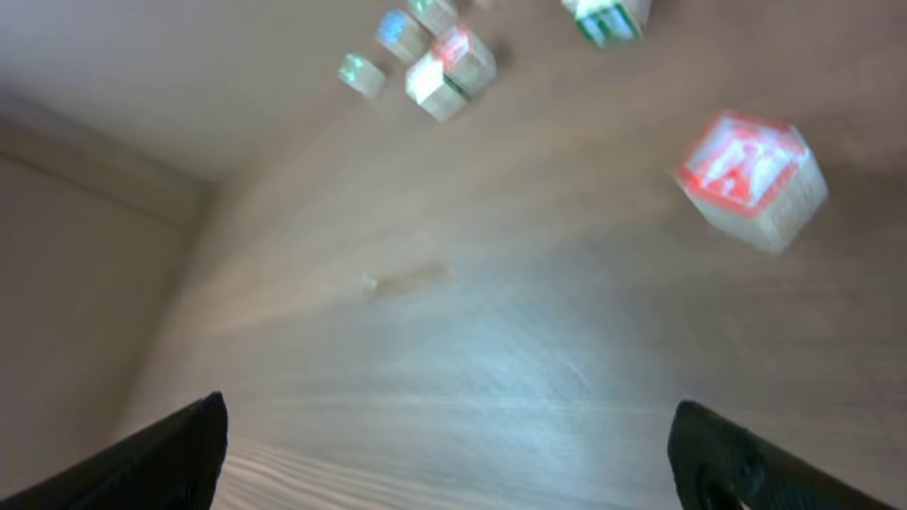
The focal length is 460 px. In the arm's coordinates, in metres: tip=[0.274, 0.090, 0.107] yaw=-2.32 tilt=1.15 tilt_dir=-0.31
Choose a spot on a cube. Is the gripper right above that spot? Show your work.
Cube: pixel (751, 179)
Spot straight below the gripper: (666, 471)
Offset right in the picture ≈ 0.061 m
Offset up in the picture ≈ 0.084 m
Picture right, in the arm's axes = (cos(yaw), sin(yaw)) = (cos(-2.32), sin(-2.32)) = (-0.681, -0.732)
Picture up, in the arm's axes = (-sin(yaw), cos(yaw)) = (0.732, -0.681)
Move = offset right × picture right + offset up × picture up = 0.061 × (-0.681, -0.732) + 0.084 × (0.732, -0.681) = (0.020, -0.102) m
New position = tip + move = (0.274, 0.090) + (0.020, -0.102) = (0.294, -0.012) m
Length of the move = √(0.020² + (-0.102)²) = 0.104 m
Lined up (within 0.02 m)? 0.104 ≥ 0.02, so no
